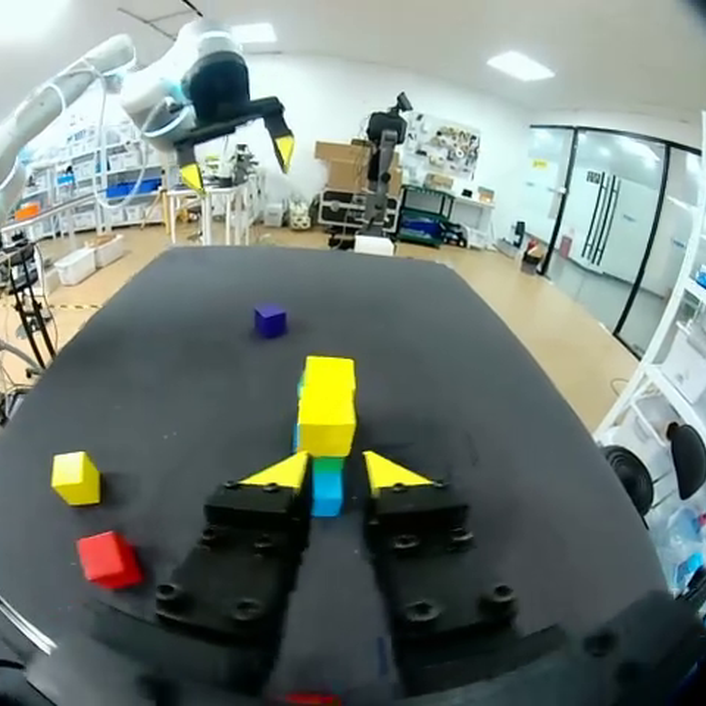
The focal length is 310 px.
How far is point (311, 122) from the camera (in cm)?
326.8
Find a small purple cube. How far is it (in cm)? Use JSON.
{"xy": [268, 315], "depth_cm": 36.5}
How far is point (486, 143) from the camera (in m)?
3.501
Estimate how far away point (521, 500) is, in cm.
21.4
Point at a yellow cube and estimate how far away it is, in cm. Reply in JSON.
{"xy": [327, 415], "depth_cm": 16.6}
